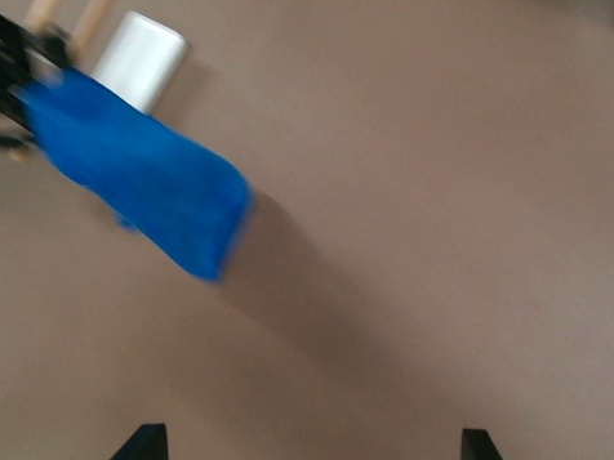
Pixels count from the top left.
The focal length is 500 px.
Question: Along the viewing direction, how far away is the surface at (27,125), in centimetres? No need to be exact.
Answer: About 45 cm.

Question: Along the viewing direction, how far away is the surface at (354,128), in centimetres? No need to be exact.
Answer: About 58 cm.

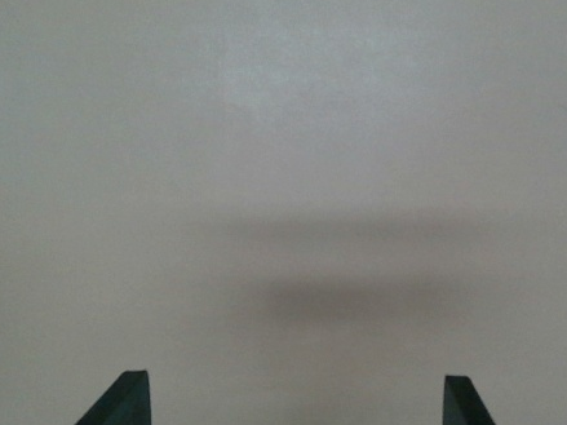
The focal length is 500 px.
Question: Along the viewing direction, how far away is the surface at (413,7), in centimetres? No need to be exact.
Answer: About 51 cm.

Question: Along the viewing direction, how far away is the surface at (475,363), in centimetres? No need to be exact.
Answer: About 56 cm.

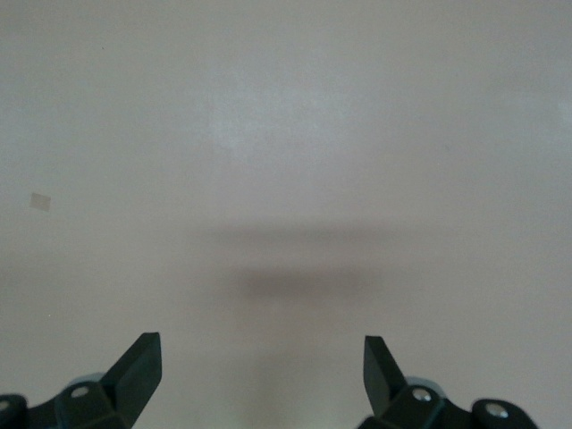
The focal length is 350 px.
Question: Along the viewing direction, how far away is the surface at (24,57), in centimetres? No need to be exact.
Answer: About 52 cm.

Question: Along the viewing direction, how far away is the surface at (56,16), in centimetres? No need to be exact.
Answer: About 51 cm.

